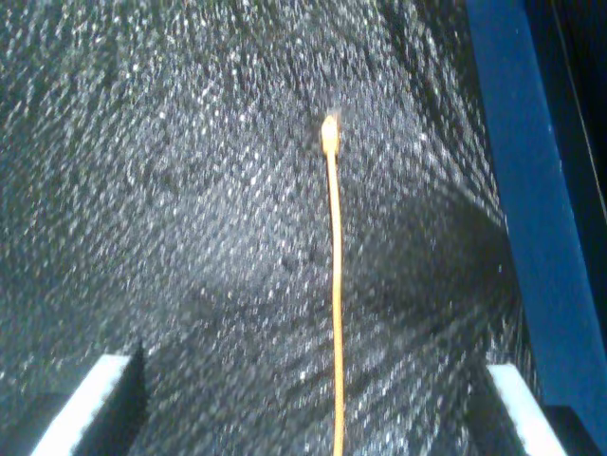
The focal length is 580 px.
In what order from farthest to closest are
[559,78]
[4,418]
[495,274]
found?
[559,78] → [495,274] → [4,418]

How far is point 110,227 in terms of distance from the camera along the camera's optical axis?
1.422 ft

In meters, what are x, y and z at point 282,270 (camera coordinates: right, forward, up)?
(-0.022, 0.438, -0.033)

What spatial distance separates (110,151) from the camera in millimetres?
445

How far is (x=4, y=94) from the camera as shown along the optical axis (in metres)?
0.45

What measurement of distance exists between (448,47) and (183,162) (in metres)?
0.24

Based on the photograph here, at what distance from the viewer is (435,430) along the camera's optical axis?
411 millimetres

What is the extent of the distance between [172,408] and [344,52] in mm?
306

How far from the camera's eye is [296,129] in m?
0.46

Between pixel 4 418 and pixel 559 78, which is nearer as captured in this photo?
pixel 4 418

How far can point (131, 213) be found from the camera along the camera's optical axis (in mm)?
438

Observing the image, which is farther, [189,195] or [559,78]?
[559,78]

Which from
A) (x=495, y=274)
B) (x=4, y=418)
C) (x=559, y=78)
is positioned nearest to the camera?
(x=4, y=418)

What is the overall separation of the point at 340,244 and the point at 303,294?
47 mm

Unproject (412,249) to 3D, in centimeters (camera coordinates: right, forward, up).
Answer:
(7.9, 44.9, -1.8)

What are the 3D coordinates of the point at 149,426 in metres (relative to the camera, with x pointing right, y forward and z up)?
(-0.112, 0.405, -0.139)

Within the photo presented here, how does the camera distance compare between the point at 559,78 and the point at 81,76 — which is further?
the point at 559,78

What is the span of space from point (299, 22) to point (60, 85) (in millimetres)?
196

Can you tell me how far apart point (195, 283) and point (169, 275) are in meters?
0.02

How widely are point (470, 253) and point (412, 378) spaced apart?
108mm

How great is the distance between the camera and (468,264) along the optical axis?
450 millimetres

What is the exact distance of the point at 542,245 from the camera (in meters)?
0.49

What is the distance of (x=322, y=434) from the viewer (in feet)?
1.34
